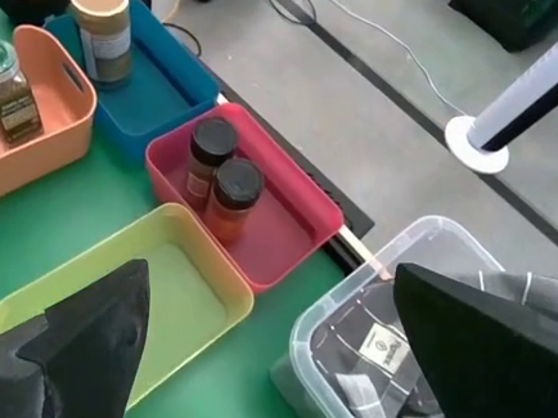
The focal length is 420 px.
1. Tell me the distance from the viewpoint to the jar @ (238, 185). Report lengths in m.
0.37 m
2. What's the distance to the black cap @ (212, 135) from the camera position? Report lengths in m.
0.39 m
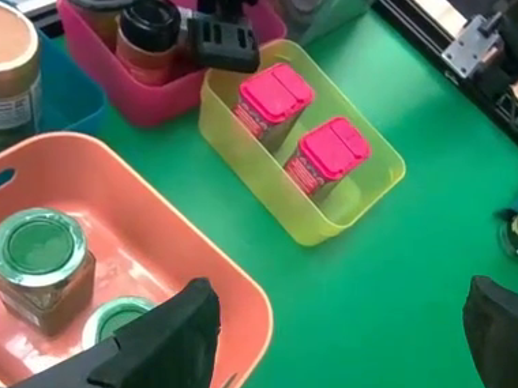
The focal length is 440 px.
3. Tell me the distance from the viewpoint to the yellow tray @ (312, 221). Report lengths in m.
0.40 m
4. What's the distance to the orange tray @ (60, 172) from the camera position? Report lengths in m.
0.31 m
